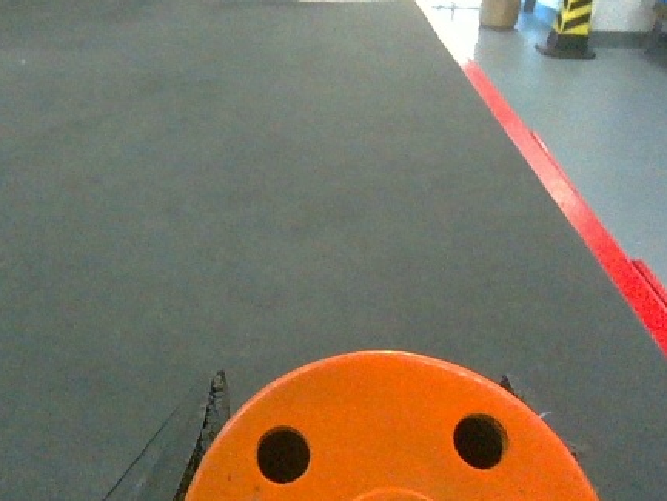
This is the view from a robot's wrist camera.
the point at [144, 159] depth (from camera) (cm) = 63.8
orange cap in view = Yes.
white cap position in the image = Not in view.
